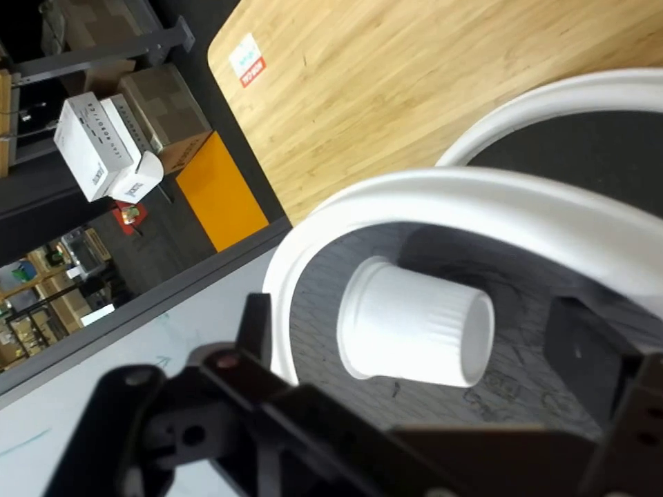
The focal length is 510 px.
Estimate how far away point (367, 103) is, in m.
0.423
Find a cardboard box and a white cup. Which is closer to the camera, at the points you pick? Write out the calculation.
Cardboard box: at (168, 114), depth: about 205.7 cm
White cup: at (417, 319), depth: about 18.0 cm
Depths: 18.0 < 205.7
Answer: white cup
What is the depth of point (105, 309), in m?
3.907
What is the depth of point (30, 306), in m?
4.142
